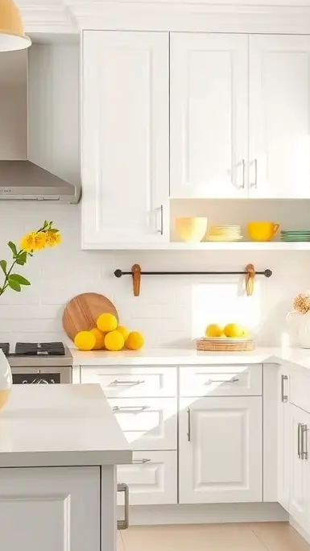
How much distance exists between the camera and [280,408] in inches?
181

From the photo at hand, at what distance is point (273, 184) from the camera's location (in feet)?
16.1

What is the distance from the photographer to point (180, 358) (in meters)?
4.64

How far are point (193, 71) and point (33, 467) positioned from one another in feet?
11.0

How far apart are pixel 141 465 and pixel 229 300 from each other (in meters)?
1.16

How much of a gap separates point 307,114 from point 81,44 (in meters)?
1.30

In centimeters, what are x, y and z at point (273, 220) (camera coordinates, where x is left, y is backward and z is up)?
(-70, -527, 33)

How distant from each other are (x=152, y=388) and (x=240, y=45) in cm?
192

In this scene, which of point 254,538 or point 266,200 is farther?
point 266,200

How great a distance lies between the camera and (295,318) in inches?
196

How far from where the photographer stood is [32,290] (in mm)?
5210

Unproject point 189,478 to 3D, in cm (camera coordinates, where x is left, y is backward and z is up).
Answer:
(-18, -463, -105)

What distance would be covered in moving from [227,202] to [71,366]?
1.43 metres

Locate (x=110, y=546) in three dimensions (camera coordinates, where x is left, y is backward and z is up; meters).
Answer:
(0.10, -1.94, -0.59)

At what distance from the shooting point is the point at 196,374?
15.2ft

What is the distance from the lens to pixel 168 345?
5.22 m

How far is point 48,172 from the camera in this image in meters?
4.95

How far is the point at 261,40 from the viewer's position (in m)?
4.89

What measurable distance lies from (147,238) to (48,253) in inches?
26.2
